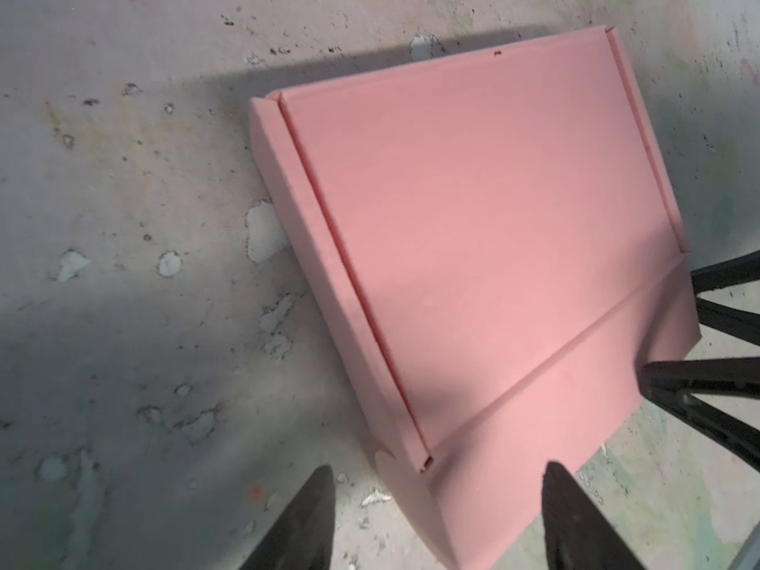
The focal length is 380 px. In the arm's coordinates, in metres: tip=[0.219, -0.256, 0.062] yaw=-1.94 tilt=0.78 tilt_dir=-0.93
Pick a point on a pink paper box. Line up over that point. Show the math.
Pink paper box: at (467, 182)
Spot straight below the gripper: (411, 467)
Gap right in the image ~ 0.019 m
Gap up in the image ~ 0.078 m
Image right, in the arm's axes = (cos(yaw), sin(yaw)) = (cos(-1.94), sin(-1.94)) = (-0.361, -0.933)
Image up, in the arm's axes = (-sin(yaw), cos(yaw)) = (0.933, -0.361)
Move = gap right * image right + gap up * image up = 0.019 * (-0.361, -0.933) + 0.078 * (0.933, -0.361) = (0.066, -0.046) m
New position = tip + move = (0.219, -0.256) + (0.066, -0.046) = (0.285, -0.302) m
Distance to move = sqrt(0.066**2 + (-0.046)**2) = 0.080 m
Lined up to begin with (within 0.02 m)? 0.080 >= 0.02, so no
